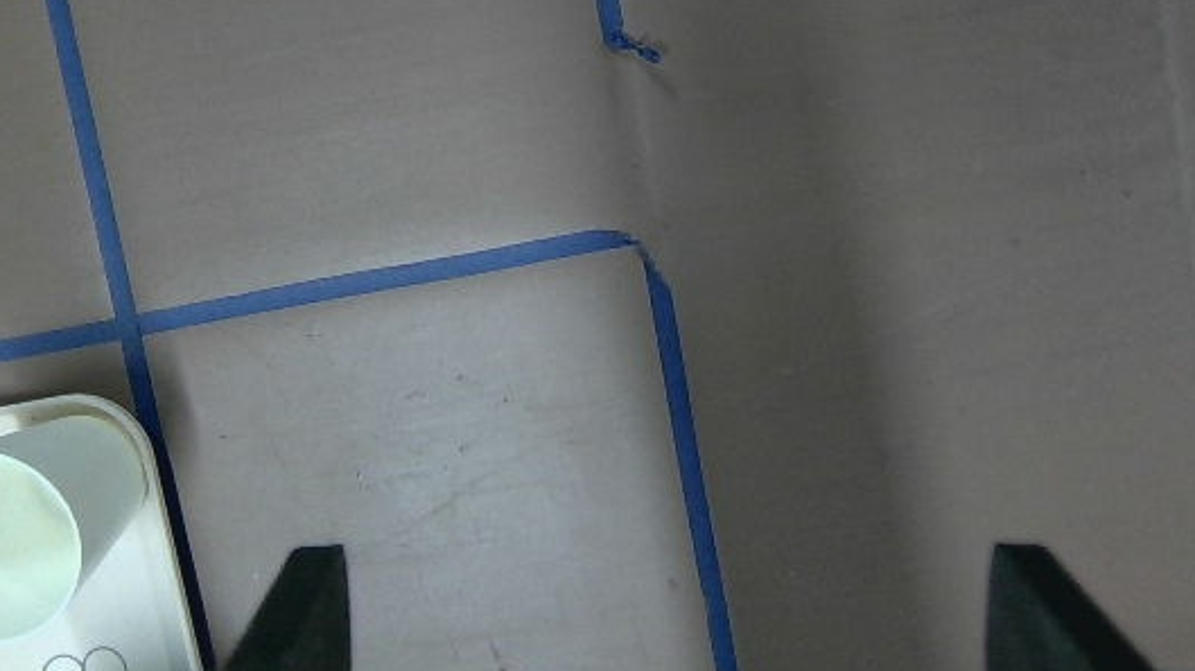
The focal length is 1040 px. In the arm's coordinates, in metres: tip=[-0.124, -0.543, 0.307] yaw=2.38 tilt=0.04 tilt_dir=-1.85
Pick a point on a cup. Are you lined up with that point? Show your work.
Cup: pixel (1, 525)
Going straight down, the gripper lands at: (637, 267)
Offset right in the image ≈ -0.274 m
Offset up in the image ≈ -0.105 m
Image right, in the arm's axes = (cos(yaw), sin(yaw)) = (cos(2.38), sin(2.38)) = (-0.724, 0.690)
Image up, in the arm's axes = (-sin(yaw), cos(yaw)) = (-0.690, -0.724)
Move = offset right * image right + offset up * image up = -0.274 * (-0.724, 0.690) + (-0.105) * (-0.690, -0.724) = (0.271, -0.113) m
Target = tip + move = (-0.124, -0.543) + (0.271, -0.113) = (0.147, -0.656) m
Length of the move = sqrt(0.271^2 + (-0.113)^2) = 0.294 m
Lined up (within 0.02 m)? 0.294 >= 0.02, so no
